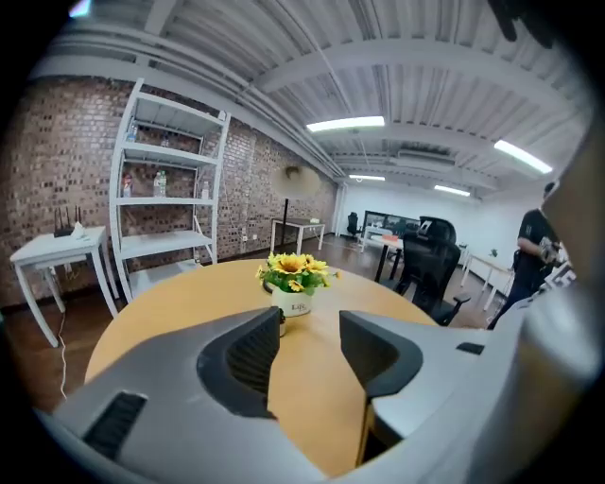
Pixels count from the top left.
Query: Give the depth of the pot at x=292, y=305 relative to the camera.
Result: 0.38m
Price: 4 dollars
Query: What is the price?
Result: The price is 4 dollars.
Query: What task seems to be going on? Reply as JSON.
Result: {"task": "reaching toward the potted yellow flowers on the table"}
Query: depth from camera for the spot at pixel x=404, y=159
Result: 2.82m
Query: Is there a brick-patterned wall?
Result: Yes, there is a brick-patterned wall on the left.
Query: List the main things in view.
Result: Gripper, round table, potted flowers, shelf, office chair, lamp, person
